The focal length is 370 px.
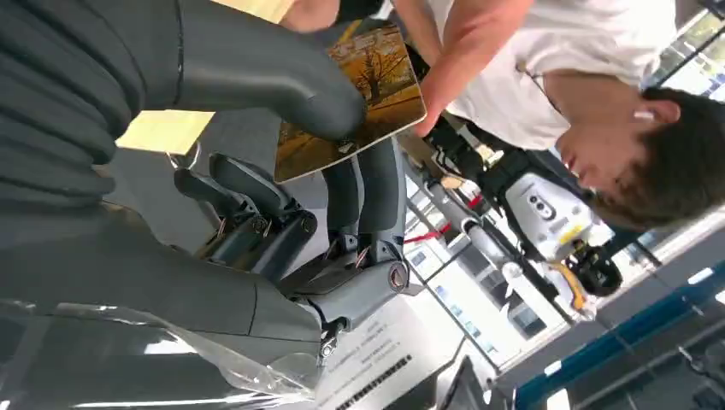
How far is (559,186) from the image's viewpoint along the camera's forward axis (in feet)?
4.809

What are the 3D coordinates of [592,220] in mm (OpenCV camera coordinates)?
(885, 52, 1412)

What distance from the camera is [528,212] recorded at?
1.497m

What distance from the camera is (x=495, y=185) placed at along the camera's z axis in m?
1.574

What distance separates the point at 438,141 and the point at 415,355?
2959mm

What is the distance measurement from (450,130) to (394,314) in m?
2.868

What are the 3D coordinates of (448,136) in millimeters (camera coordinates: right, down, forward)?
(407, -337, 1756)

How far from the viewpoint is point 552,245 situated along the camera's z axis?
4.791 ft

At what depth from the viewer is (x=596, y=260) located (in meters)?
1.489

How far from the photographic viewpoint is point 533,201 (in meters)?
1.482

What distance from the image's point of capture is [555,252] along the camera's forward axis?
57.81 inches

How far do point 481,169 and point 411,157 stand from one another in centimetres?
38.1

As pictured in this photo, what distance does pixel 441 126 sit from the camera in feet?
5.816

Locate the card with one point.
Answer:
[386,88]
